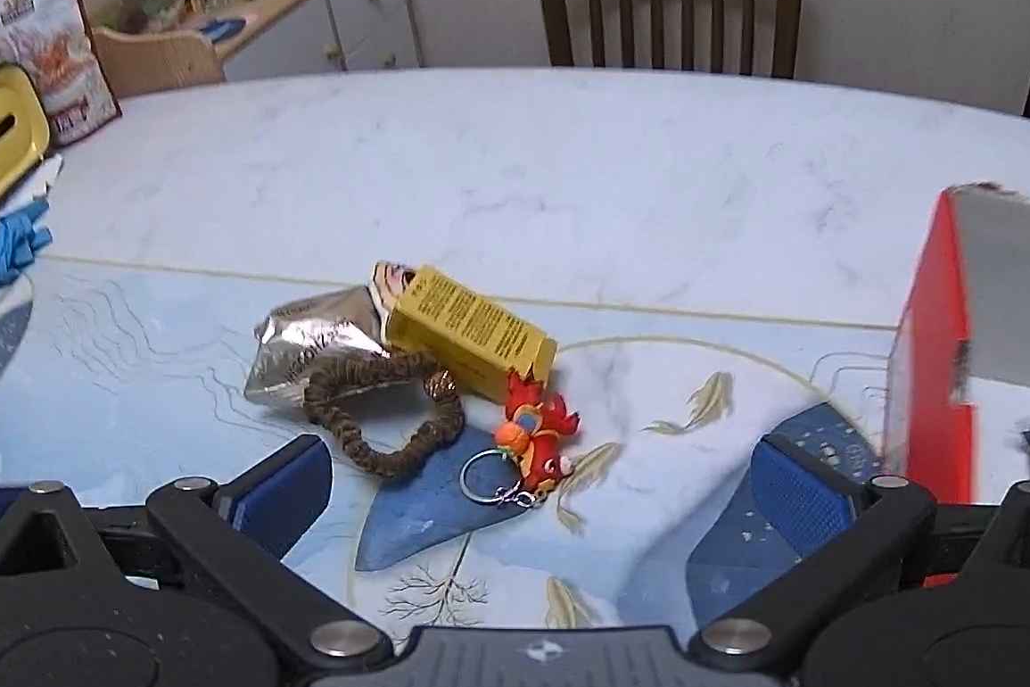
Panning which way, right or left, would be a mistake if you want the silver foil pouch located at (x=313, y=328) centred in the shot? right
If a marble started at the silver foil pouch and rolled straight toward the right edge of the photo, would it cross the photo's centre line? yes
